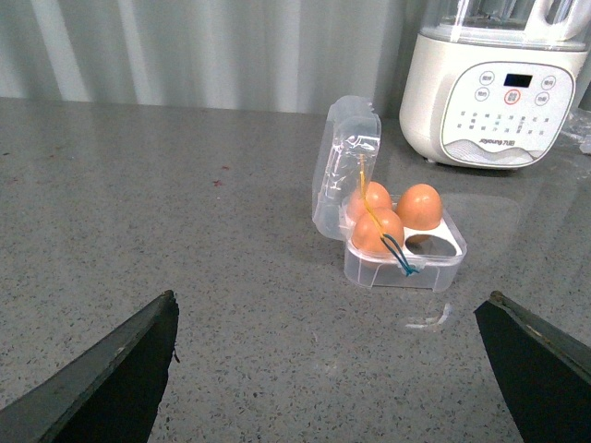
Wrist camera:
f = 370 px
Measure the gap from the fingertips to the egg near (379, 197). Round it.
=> 9 inches.
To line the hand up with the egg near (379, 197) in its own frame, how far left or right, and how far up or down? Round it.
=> 3 inches right; 3 inches down.
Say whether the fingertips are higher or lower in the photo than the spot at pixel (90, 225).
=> Lower.
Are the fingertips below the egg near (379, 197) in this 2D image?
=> Yes.
